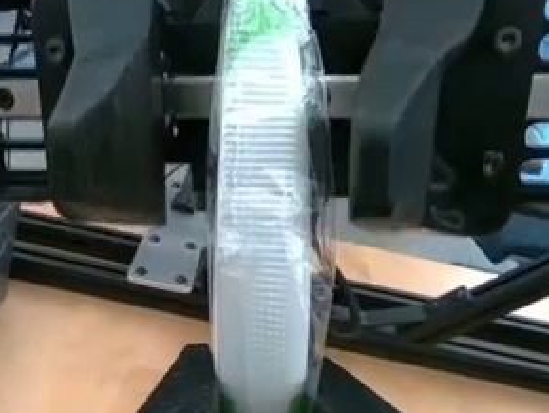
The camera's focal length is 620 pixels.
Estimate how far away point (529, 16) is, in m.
0.120
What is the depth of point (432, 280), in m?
0.571
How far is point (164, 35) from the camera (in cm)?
14.8
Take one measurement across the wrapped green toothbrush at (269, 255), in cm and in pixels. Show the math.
True size ~ 1.8 cm
Edges: (209, 255), (331, 255)
Size in the image = 331 - 209 = 122 px
